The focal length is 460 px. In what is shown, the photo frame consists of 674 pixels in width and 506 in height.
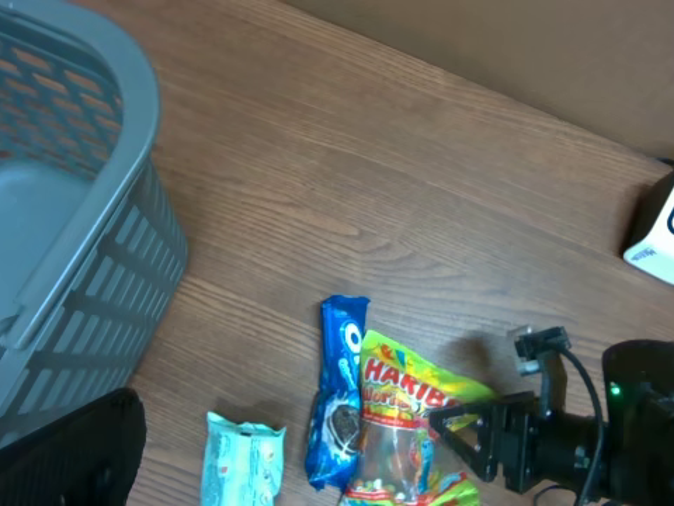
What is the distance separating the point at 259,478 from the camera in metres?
0.427

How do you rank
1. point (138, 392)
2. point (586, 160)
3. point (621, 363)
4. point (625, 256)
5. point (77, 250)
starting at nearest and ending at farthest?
point (77, 250) → point (621, 363) → point (138, 392) → point (625, 256) → point (586, 160)

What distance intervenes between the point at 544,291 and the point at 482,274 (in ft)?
0.252

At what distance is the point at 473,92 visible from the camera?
23.20 inches

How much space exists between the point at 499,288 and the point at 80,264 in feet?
1.387

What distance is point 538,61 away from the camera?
534 millimetres

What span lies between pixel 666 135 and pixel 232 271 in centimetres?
55.7

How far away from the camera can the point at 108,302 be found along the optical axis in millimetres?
329

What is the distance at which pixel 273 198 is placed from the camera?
538 mm

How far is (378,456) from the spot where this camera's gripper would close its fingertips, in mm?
362

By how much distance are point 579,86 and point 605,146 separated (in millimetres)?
95

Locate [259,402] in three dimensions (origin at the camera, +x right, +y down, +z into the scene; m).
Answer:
(-0.079, 0.154, 0.477)

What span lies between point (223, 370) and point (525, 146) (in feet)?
1.483

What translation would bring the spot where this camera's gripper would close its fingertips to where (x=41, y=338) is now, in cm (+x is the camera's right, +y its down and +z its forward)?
(-15.1, 0.7, 13.9)

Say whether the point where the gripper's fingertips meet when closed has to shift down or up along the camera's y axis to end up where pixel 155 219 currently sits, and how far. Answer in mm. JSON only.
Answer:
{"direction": "up", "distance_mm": 58}

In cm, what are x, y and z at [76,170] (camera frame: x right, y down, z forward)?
(-27.3, -8.6, 50.4)

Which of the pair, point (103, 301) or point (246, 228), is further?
point (246, 228)

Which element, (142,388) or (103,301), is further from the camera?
(142,388)

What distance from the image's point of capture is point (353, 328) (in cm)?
46.5

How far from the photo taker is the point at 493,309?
510 mm

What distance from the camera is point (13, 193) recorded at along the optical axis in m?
0.520

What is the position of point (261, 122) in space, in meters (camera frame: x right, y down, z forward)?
(-0.090, -0.158, 0.565)

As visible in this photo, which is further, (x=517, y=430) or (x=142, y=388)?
(x=142, y=388)

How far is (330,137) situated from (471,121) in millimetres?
183

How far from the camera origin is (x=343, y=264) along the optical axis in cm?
51.9

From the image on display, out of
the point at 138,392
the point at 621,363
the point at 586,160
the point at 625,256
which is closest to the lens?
the point at 621,363

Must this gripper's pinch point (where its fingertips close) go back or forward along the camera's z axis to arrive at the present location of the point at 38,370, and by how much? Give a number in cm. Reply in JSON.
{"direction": "forward", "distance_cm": 17.2}
